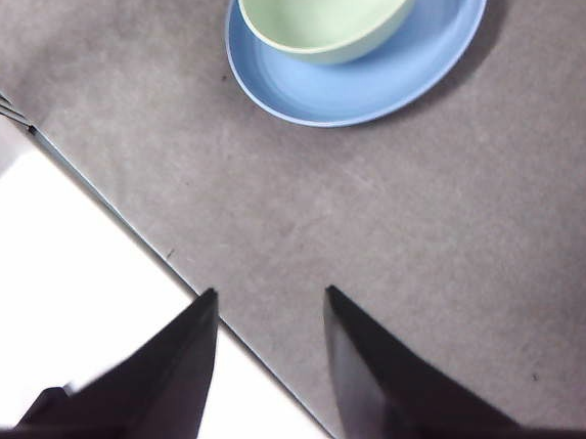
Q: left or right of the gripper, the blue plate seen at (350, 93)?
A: right
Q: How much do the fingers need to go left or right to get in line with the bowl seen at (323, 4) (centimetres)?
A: right by 4.5
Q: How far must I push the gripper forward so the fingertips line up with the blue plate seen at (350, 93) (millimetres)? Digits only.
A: 254
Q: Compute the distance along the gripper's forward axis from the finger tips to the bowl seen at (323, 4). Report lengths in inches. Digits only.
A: 12.3
